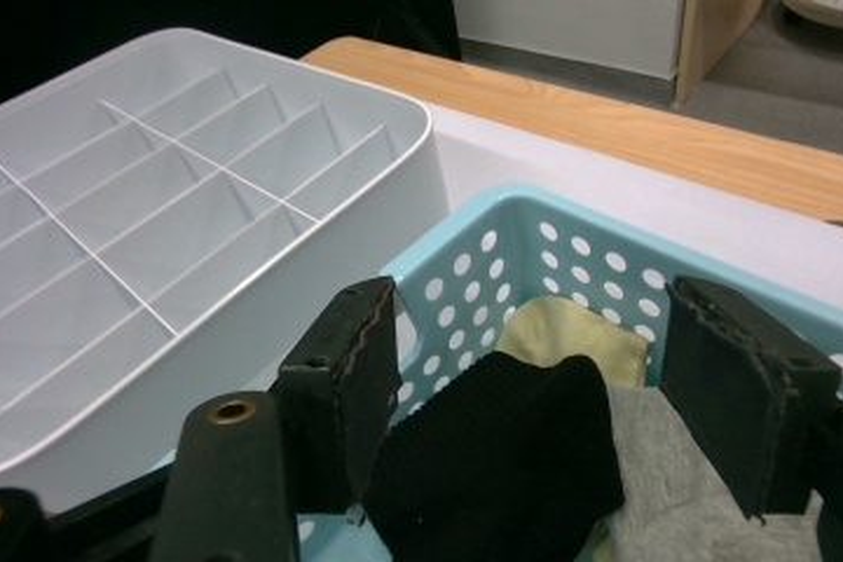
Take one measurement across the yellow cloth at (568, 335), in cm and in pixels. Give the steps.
Actual size ~ 6.4 cm
Opposite edges: (506, 321), (647, 353)
Size in pixels = sqrt((647 - 506)**2 + (353 - 321)**2) = 145 px
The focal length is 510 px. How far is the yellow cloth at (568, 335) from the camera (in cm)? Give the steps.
Depth = focal length * actual size / size in pixels = 510 * 6.4 / 145 = 22.5 cm
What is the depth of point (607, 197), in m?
0.307
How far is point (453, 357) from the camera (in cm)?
21.3
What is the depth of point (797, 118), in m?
1.275
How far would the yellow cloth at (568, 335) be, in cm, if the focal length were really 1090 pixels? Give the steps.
Depth = focal length * actual size / size in pixels = 1090 * 6.4 / 145 = 48.1 cm
